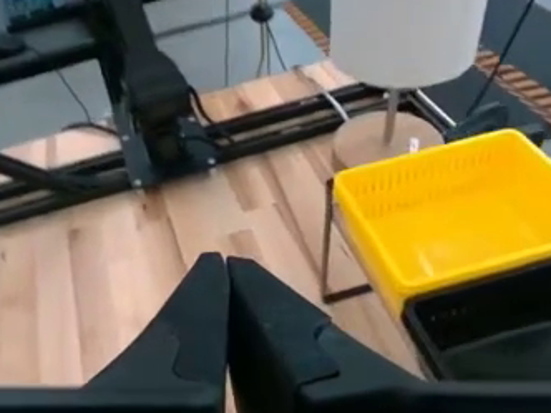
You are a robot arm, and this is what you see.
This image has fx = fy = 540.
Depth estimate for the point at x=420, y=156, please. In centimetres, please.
44.9 cm.
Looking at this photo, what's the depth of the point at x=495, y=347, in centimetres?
40.8 cm.
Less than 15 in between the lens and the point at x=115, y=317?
Nope.
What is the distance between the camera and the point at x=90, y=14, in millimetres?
993 mm.
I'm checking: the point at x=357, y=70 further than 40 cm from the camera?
Yep.
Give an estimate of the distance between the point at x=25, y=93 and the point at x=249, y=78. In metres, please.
1.103 m.
